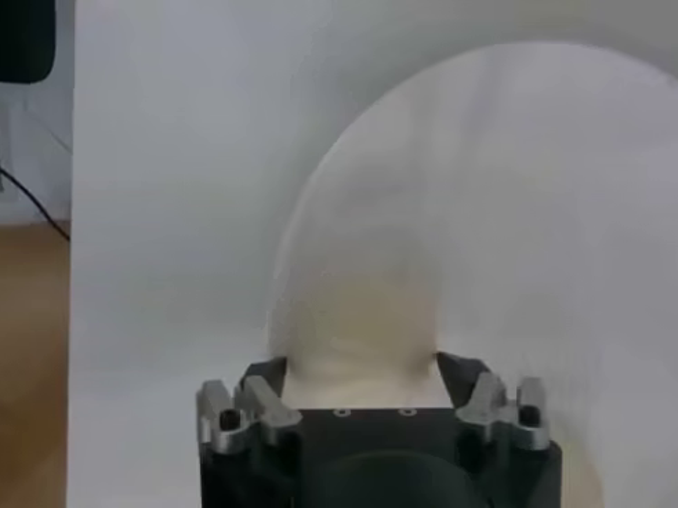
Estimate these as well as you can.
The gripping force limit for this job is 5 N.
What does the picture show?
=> A black gripper with silver metal parts is over a large, pale round object on a white surface, with a brown area visible at the left.
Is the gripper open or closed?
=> It is open.
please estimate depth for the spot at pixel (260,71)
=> I'd say 25 cm.
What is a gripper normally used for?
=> It is used to grasp and hold objects.
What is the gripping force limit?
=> The gripping force limit is 5 N.
